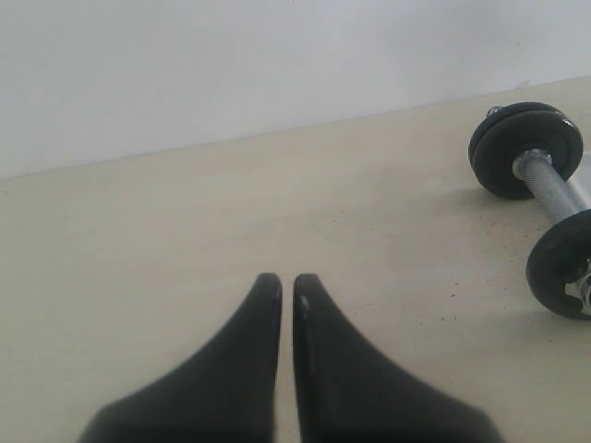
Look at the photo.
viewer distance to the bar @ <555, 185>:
35.8cm
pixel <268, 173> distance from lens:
57.0cm
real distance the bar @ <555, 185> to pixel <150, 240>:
38.3cm
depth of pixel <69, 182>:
64.5cm
